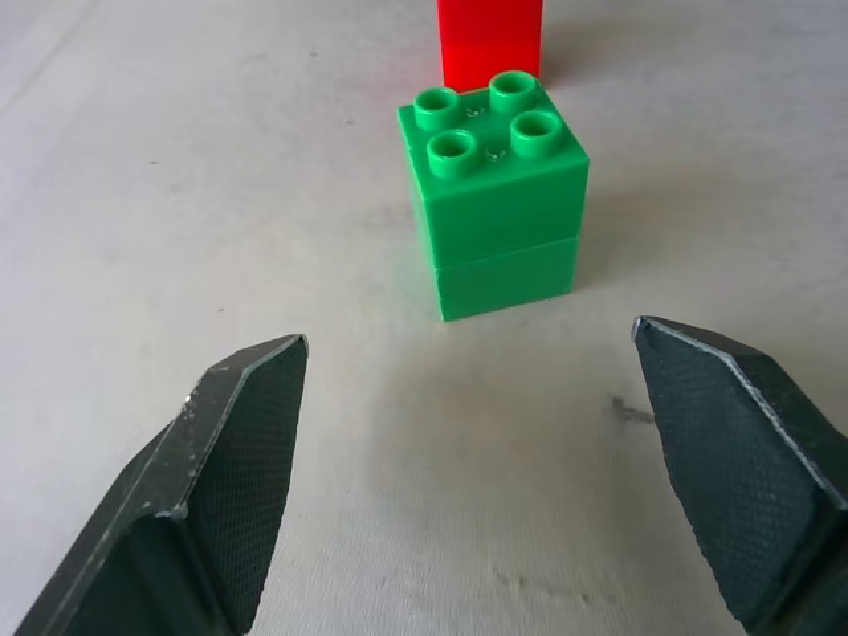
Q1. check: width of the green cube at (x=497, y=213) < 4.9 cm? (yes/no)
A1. Yes

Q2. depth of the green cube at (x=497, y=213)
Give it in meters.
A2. 0.11 m

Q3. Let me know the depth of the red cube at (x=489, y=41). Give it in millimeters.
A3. 157 mm

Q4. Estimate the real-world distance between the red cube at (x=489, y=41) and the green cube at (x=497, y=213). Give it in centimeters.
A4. 8 cm

